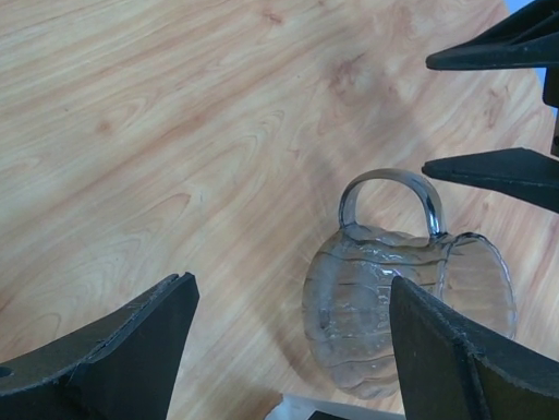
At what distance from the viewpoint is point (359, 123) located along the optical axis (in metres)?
0.36

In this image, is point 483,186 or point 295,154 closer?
point 483,186

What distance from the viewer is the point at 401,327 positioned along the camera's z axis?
0.427ft

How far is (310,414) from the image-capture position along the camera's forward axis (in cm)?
24.7

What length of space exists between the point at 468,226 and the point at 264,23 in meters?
0.26

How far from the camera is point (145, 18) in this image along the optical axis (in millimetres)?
261

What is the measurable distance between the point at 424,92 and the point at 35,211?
13.46 inches

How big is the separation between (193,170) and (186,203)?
0.02 m

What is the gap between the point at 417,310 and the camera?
11.5 cm

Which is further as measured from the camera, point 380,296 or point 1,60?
point 380,296

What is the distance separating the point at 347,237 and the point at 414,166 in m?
0.15

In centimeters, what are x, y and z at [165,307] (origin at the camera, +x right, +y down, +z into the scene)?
(-2.9, 2.5, 12.1)

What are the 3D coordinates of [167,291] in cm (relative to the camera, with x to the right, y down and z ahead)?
(-3.0, 2.2, 12.4)

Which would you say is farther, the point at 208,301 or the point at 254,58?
the point at 254,58

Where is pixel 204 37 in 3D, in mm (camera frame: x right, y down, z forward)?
(-44, -102, 284)

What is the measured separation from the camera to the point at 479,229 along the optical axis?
1.462 feet

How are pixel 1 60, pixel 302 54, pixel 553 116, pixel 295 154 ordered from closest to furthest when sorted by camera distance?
pixel 1 60, pixel 295 154, pixel 302 54, pixel 553 116

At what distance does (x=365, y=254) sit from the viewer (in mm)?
262

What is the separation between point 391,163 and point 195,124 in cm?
17.4

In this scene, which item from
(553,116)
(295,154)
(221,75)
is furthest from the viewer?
(553,116)

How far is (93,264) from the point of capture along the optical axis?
0.714 feet

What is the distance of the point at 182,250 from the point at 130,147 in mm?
58

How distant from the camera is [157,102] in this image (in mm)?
256
